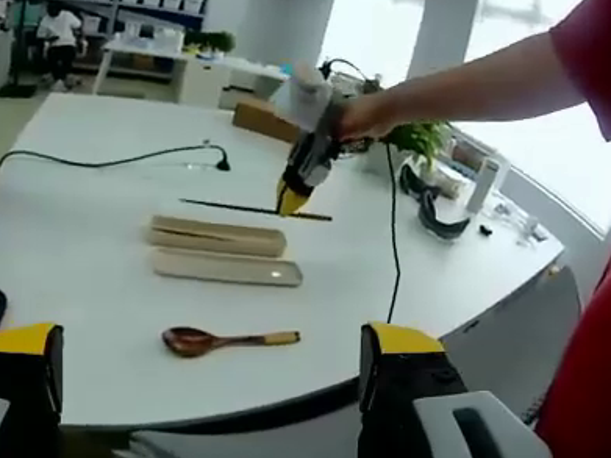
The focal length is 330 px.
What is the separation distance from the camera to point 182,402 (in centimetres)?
30.0

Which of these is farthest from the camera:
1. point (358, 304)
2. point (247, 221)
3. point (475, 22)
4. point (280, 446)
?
point (475, 22)

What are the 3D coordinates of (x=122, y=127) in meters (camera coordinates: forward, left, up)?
(0.823, 0.526, 0.290)

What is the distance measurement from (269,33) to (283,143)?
5.599 m

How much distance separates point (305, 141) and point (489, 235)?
963 mm

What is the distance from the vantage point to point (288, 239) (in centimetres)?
63.8

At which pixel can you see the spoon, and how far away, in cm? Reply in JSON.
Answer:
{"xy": [228, 341], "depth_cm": 38.8}

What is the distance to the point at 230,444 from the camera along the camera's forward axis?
0.283m

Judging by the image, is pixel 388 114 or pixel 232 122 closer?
pixel 388 114

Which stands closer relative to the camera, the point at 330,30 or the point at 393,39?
the point at 393,39

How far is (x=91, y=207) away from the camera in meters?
0.492

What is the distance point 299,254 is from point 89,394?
1.398 feet

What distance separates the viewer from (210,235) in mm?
546

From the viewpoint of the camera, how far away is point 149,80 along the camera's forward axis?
409.1 centimetres

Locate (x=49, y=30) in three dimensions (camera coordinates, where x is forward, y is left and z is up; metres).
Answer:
(2.774, 3.263, 2.565)

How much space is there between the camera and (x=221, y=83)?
2917mm

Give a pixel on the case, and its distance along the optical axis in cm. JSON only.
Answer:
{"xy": [221, 243], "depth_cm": 53.1}

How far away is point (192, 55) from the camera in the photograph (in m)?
2.769

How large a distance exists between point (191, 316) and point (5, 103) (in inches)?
148.82
